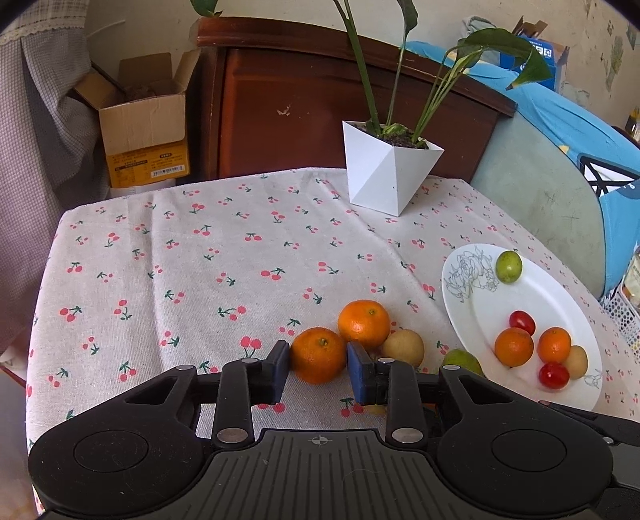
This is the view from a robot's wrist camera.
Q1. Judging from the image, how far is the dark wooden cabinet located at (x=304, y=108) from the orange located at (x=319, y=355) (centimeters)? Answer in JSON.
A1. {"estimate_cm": 25.5}

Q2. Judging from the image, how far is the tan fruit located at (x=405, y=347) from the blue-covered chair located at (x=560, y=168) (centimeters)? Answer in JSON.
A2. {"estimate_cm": 42.2}

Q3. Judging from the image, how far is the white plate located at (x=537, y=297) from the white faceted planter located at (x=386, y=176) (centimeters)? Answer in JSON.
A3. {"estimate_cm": 20.6}

